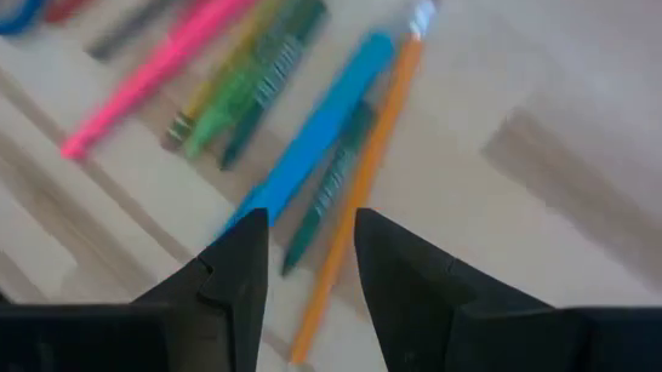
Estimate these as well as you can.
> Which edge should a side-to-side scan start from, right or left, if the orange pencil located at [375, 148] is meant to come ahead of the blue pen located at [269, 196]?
Right
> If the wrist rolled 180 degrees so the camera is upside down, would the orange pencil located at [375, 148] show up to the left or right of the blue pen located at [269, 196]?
Left
